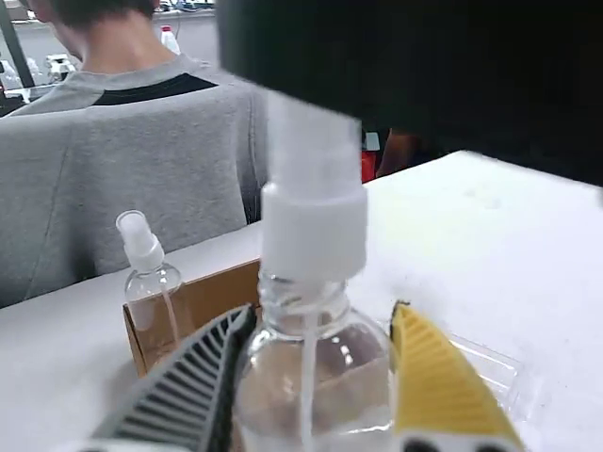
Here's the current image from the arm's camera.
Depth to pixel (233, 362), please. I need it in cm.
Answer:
10.0
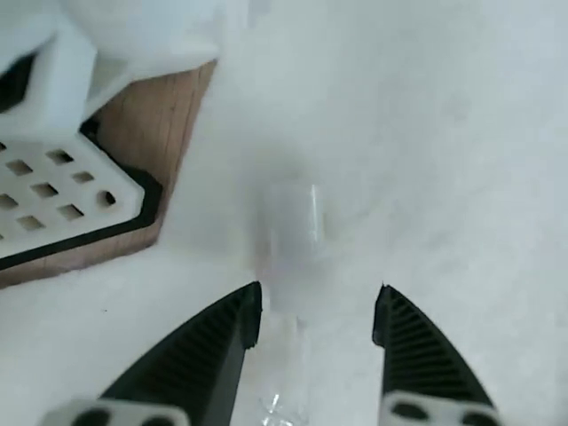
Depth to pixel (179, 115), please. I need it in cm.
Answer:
14.3
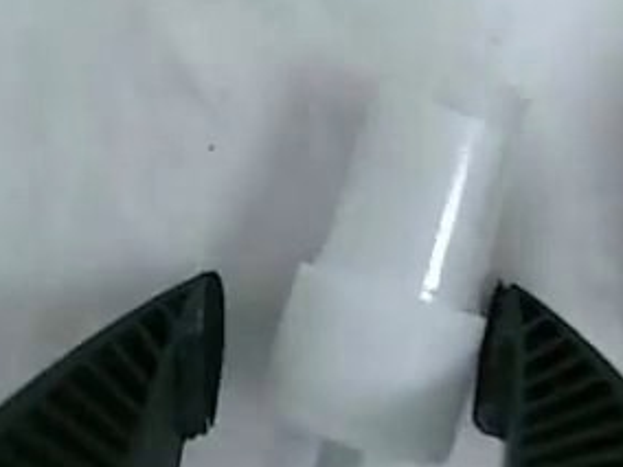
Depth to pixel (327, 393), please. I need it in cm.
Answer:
12.6
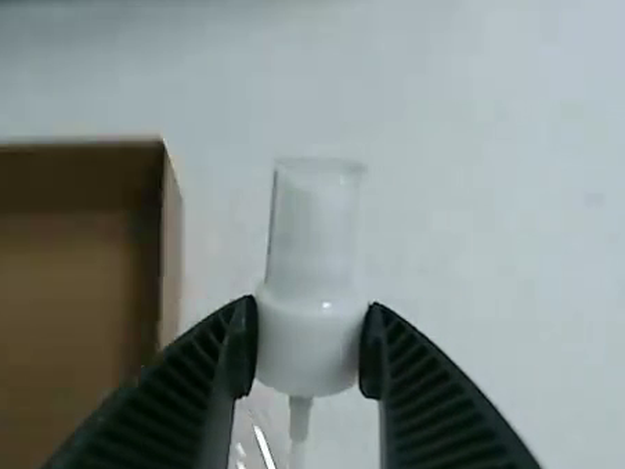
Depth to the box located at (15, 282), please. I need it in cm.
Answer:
31.9
